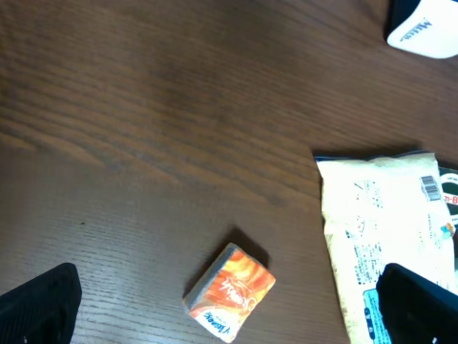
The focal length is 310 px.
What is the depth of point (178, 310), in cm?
29.7
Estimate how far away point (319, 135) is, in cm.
32.5
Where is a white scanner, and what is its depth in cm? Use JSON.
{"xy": [439, 27], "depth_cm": 30.0}
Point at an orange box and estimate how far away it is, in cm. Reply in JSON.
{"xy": [234, 286], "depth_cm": 27.5}
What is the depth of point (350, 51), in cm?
33.2
